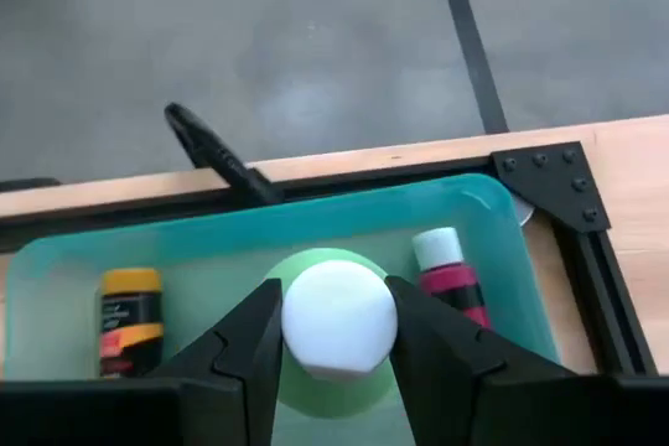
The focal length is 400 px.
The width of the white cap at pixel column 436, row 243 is 25 mm.
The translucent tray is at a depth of 263 mm.
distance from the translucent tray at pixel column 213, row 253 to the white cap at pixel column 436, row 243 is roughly 140 mm
